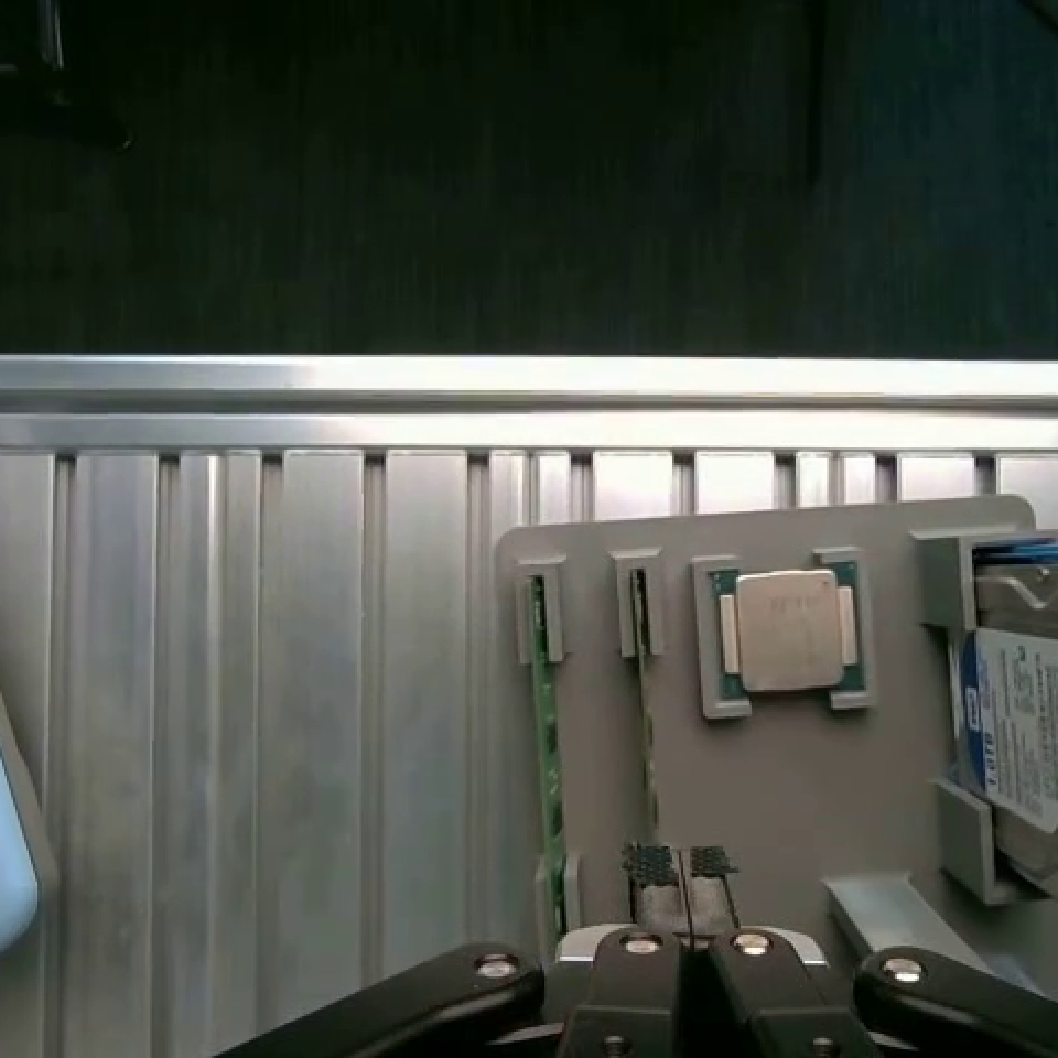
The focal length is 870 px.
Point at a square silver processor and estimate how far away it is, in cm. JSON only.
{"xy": [785, 611], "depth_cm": 31.7}
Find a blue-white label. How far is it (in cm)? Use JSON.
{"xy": [1045, 721], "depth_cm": 25.5}
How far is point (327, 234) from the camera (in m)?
1.186
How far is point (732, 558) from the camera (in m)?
0.322
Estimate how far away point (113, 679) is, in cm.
33.2
